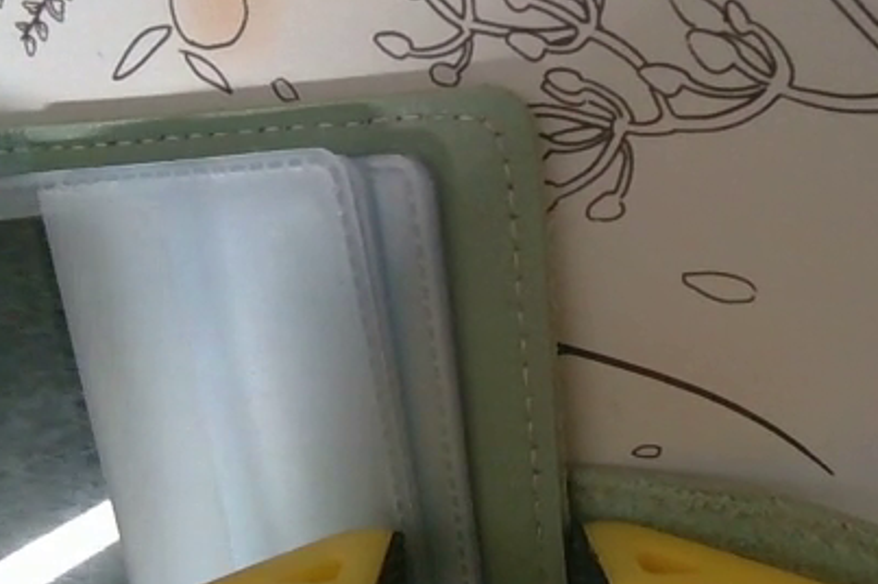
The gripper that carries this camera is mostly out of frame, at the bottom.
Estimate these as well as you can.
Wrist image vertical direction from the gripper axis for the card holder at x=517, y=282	up
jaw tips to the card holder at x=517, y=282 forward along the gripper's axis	0.6 centimetres
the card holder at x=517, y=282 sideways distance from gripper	right by 0.3 centimetres
